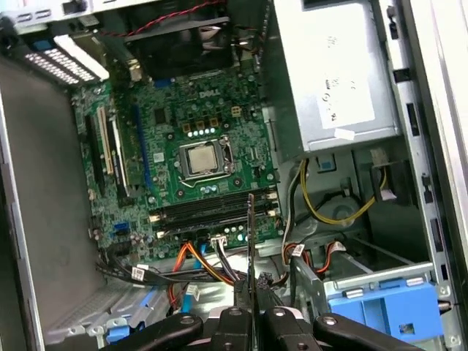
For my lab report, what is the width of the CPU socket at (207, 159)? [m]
0.047 metres.
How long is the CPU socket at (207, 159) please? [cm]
6.6 centimetres.
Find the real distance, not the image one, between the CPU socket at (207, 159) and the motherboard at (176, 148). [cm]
4.4 centimetres.
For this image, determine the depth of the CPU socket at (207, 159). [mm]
371 millimetres.
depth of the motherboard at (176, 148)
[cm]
37.8 centimetres.
